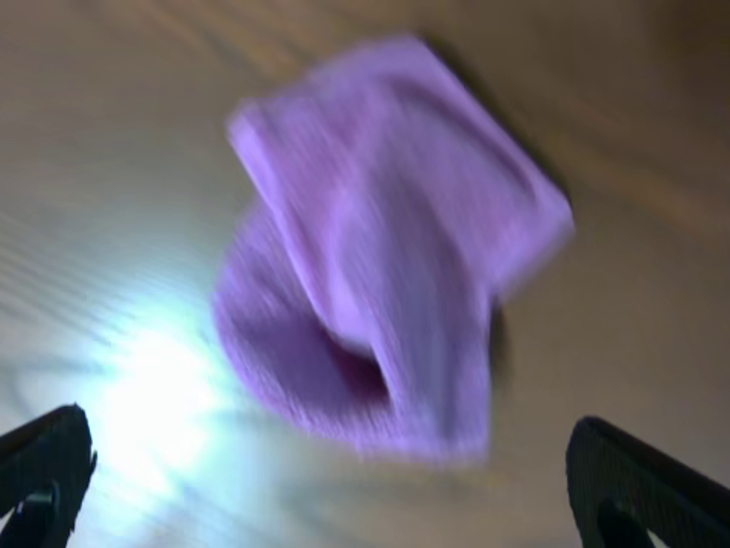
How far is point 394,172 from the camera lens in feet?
0.794

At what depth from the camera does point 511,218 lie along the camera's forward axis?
260 millimetres

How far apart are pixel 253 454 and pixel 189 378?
0.059 m

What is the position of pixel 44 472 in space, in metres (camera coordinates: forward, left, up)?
(0.077, 0.053, -0.033)

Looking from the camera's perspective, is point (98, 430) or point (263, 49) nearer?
point (263, 49)

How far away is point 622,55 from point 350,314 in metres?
0.194

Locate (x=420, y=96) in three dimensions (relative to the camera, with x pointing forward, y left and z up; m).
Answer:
(0.240, -0.026, 0.086)

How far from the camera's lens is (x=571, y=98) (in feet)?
0.873

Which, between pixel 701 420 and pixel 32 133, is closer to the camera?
pixel 32 133

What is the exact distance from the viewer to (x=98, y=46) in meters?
0.259

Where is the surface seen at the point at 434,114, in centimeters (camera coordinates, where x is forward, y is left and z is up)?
(24.0, -3.3, 7.7)

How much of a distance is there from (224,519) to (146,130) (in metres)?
0.234

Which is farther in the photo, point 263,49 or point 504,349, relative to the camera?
point 504,349

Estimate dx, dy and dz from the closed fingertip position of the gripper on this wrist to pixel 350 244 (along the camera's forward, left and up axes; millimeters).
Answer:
(147, 0, 49)

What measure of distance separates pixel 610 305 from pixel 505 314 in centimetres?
5.7

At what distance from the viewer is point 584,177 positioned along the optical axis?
0.889 feet

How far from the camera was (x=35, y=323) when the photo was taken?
27.7 centimetres

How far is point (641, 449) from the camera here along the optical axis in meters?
0.081

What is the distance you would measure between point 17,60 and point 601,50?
0.317 metres

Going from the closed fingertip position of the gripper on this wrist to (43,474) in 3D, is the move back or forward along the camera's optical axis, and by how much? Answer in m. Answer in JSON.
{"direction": "back", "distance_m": 0.018}

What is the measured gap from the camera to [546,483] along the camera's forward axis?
0.957ft

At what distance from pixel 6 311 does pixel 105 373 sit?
70 mm

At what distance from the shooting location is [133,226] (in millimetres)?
271

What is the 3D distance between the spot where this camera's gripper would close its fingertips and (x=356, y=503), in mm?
222

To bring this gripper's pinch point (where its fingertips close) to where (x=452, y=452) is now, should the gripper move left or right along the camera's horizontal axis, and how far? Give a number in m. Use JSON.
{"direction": "right", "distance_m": 0.055}
